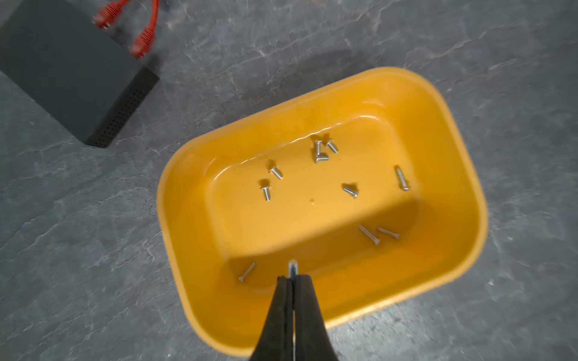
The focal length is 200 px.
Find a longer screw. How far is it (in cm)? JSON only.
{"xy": [406, 187], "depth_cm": 21.5}
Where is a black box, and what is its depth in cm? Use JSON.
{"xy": [63, 60], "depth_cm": 21.6}
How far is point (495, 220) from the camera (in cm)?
21.8
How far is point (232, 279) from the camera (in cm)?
20.7
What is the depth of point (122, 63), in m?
0.214
